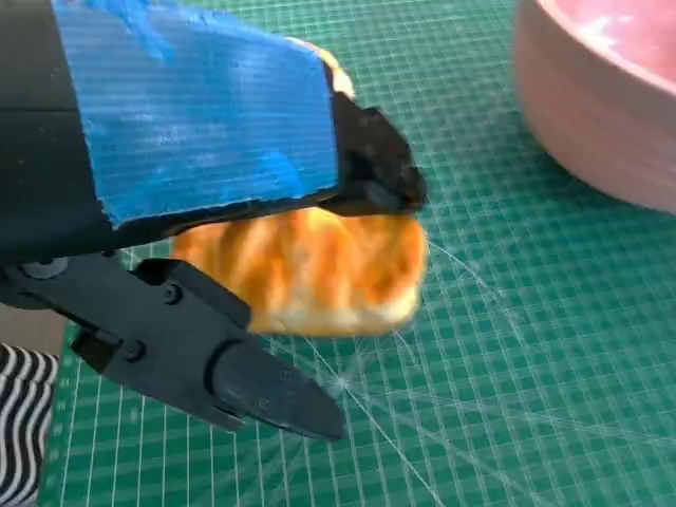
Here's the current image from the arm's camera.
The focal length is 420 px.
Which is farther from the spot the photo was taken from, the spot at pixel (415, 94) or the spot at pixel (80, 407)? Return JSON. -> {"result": "spot at pixel (415, 94)"}
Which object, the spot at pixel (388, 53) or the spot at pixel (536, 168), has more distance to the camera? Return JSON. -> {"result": "spot at pixel (388, 53)"}
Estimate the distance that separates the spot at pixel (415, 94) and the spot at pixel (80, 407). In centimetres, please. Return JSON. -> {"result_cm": 25.8}
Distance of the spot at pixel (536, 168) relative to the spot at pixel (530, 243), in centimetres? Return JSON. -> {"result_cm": 5.5}
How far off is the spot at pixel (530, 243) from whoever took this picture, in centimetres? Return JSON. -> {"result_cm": 21.9}
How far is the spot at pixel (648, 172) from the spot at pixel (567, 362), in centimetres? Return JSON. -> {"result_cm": 9.2}
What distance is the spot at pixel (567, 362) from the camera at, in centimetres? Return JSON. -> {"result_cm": 18.8}
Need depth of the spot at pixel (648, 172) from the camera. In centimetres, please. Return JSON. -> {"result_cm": 18.1}
